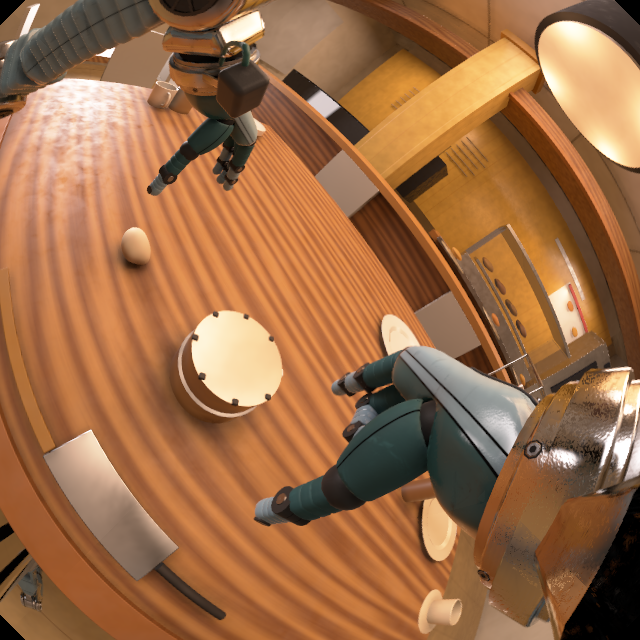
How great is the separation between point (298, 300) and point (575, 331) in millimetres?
5422

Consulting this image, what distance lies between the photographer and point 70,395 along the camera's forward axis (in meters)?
0.208

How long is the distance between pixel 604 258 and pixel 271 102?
3670 millimetres

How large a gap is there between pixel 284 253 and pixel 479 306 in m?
2.426

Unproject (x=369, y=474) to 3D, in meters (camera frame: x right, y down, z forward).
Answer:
(0.015, 0.048, 0.070)

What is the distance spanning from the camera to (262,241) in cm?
64.7

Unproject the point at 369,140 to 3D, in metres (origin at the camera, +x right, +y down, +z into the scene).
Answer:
(0.474, -1.719, 2.075)

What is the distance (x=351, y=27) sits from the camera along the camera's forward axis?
9.403ft

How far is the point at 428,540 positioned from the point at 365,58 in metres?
7.600

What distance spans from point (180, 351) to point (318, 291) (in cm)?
45.9

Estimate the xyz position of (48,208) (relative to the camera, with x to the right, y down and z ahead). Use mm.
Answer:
(-476, -195, 249)

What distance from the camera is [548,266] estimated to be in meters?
3.292

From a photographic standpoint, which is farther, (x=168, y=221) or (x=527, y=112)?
(x=527, y=112)

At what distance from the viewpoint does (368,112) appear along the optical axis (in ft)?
13.101

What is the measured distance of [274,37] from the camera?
2.579m

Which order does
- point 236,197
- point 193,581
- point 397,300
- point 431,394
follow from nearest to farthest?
point 431,394, point 193,581, point 236,197, point 397,300

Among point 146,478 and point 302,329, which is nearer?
point 146,478

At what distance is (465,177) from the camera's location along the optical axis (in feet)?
11.870

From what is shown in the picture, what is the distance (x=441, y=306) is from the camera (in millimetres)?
1514

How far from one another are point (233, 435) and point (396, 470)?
347 millimetres

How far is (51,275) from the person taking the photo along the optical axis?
0.775ft

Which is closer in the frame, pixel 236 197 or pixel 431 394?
pixel 431 394

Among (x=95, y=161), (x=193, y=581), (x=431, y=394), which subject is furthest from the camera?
(x=95, y=161)
